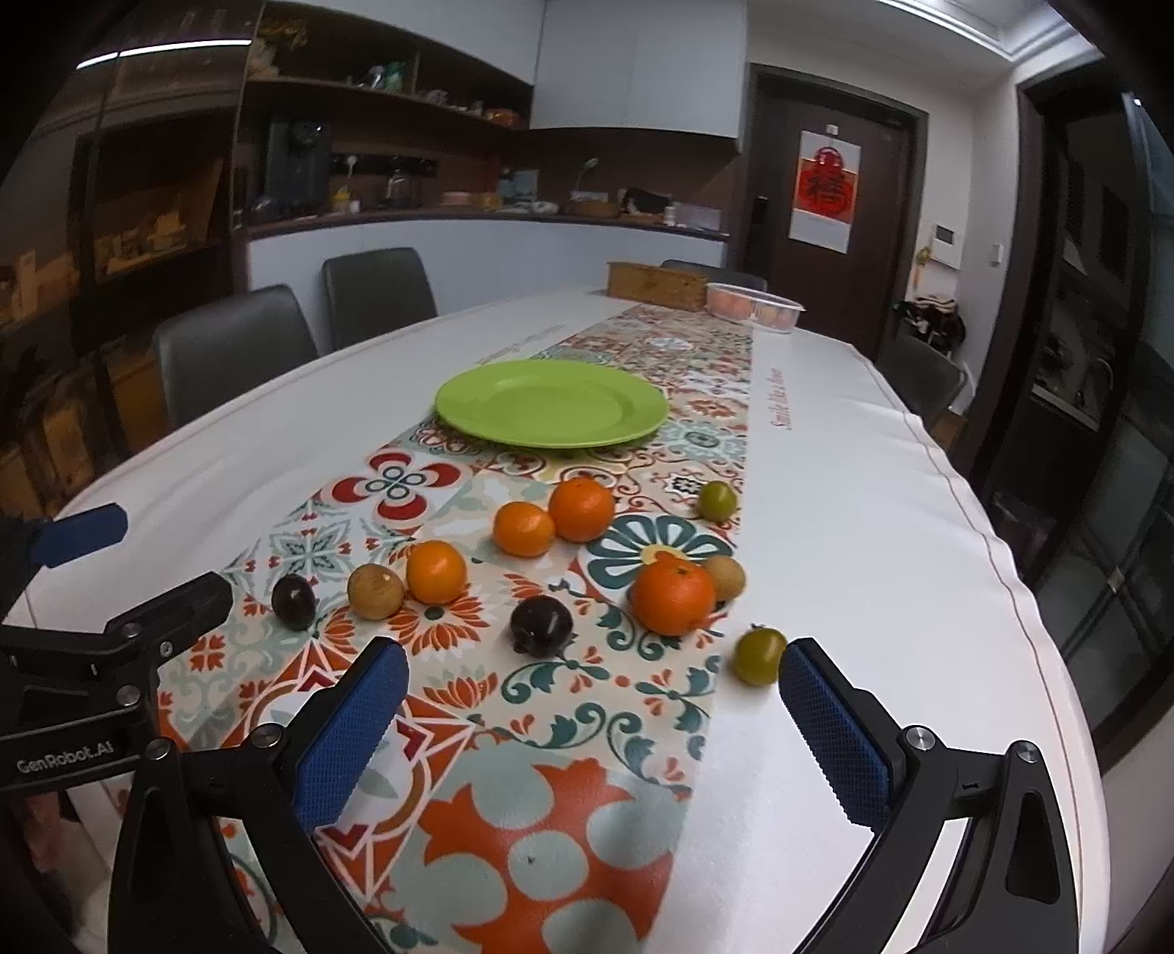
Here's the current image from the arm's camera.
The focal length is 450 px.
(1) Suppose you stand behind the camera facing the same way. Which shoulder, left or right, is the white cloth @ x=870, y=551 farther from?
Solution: Left.
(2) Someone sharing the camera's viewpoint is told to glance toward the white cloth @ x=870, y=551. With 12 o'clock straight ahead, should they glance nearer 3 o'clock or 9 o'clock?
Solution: 3 o'clock.
